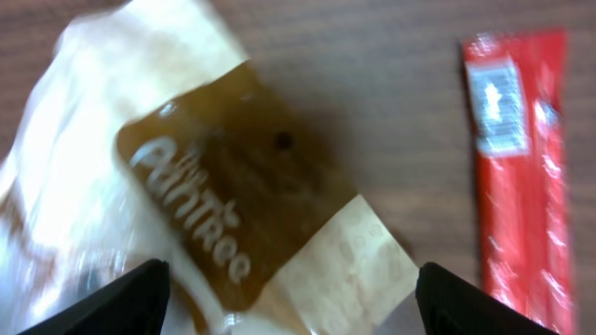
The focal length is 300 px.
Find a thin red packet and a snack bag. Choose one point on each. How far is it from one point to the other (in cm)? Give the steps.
Thin red packet: pixel (514, 61), depth ~ 11.2 cm
Snack bag: pixel (155, 145), depth ~ 11.6 cm
Offset in the image plane ~ 14.0 cm
Depth offset = 11.6 - 11.2 = 0.4 cm
Distance = sqrt(offset in the image plane**2 + depth offset**2) = sqrt(14.0**2 + 0.4**2) = 14.0 cm
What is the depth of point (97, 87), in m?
0.120
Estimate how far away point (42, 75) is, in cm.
12.5
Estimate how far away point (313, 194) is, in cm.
12.6
